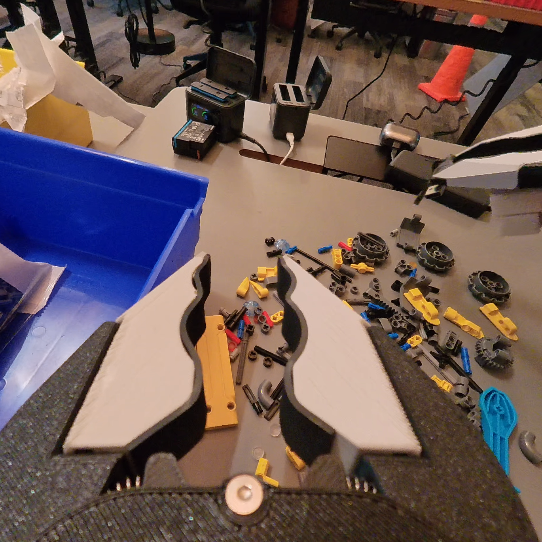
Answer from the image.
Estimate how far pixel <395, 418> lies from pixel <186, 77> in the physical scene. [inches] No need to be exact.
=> 111
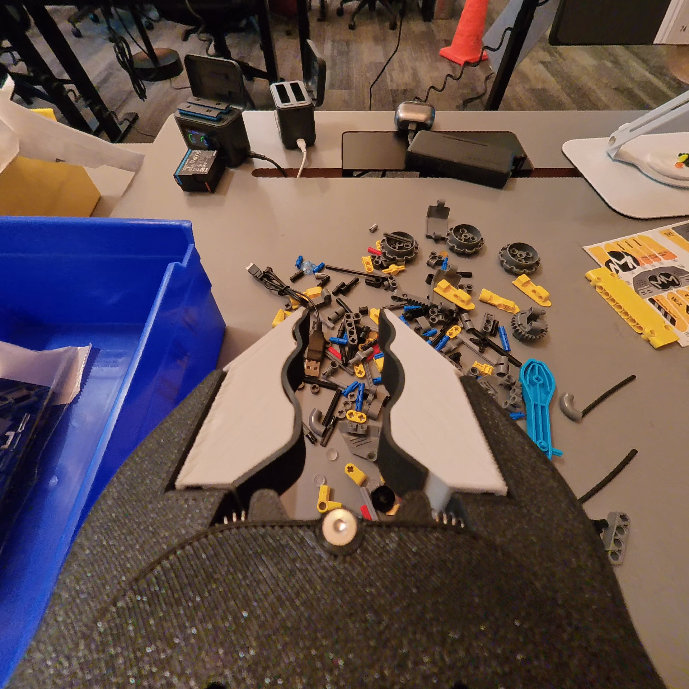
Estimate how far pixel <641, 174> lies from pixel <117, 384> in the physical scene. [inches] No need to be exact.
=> 25
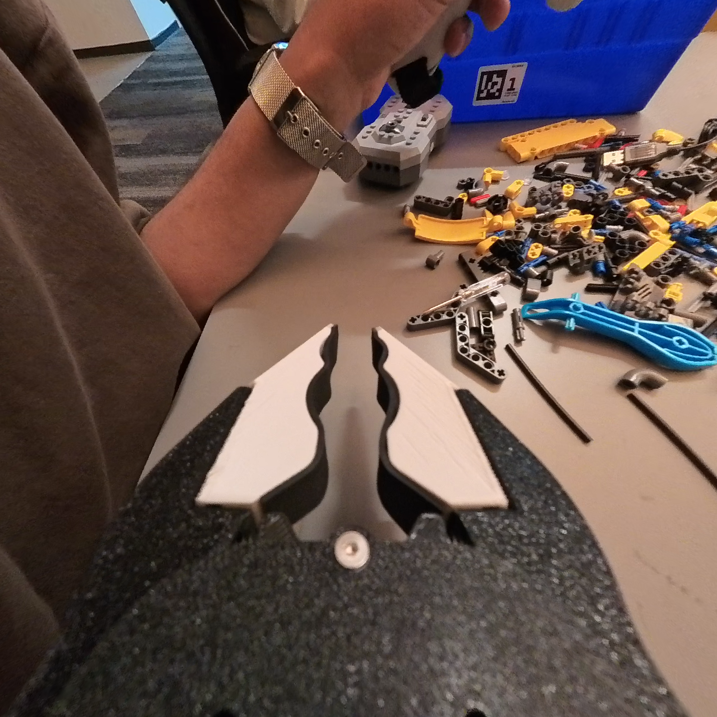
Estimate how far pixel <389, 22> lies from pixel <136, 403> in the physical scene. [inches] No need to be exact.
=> 9
